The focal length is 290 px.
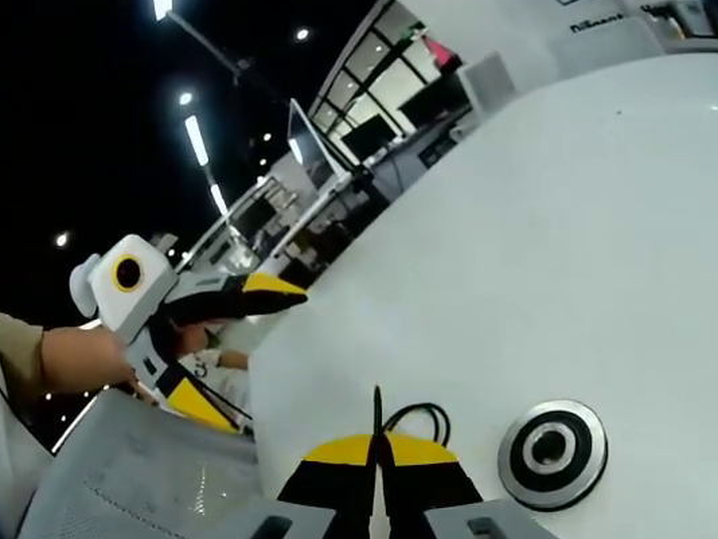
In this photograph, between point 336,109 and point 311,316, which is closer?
point 311,316

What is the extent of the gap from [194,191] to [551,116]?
164.12 inches

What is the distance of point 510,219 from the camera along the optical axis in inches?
9.46

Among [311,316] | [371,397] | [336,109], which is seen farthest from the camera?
[336,109]

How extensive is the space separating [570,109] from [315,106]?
4.219 m

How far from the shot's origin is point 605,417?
0.229ft

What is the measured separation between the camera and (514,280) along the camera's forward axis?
7.01 inches

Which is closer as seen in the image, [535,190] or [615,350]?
[615,350]

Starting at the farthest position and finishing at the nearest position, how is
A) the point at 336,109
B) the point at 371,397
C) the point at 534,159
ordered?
the point at 336,109 > the point at 534,159 > the point at 371,397

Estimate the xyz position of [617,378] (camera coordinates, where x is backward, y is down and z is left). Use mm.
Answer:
(-77, 44, -110)

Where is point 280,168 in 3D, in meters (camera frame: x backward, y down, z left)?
(-4.427, -1.692, 1.323)

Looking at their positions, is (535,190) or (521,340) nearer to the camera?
(521,340)

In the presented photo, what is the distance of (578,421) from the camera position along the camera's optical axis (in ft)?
0.217

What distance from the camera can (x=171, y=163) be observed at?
8.520 feet

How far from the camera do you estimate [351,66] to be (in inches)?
117.86

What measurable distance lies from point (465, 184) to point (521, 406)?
0.372m

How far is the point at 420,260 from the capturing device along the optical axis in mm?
312

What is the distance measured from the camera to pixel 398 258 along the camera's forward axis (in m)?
0.360

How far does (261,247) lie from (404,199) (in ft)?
9.784

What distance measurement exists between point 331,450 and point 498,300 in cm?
14.6

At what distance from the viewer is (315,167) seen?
75.5cm

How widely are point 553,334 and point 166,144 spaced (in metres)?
3.331

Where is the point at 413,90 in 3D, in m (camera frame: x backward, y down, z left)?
(-2.778, -2.083, -0.581)
